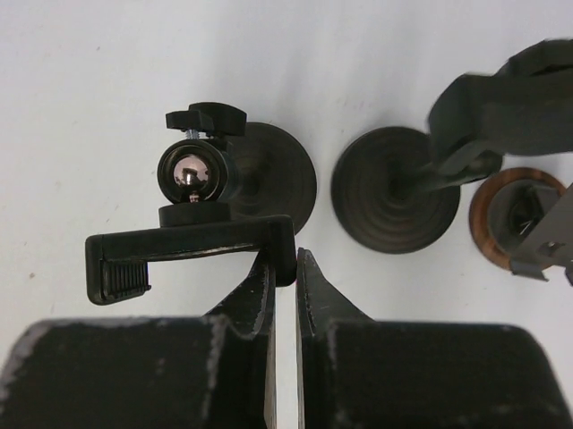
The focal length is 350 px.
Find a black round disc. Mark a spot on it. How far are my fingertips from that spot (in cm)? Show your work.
Where the fingertips would meet: pixel (287, 256), depth ~ 14.9 cm
Black round disc: pixel (389, 223), depth ~ 29.4 cm
Ahead = object depth - fingertip depth = 29.4 - 14.9 = 14.5 cm
Right of the fingertips ~ 8.4 cm
Down from the fingertips ~ -1.1 cm
Distance = sqrt(ahead**2 + right**2 + down**2) = sqrt(14.5**2 + 8.4**2 + (-1.1)**2) = 16.8 cm
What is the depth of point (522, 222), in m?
0.291
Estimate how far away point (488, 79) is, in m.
0.103
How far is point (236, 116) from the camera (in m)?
0.162
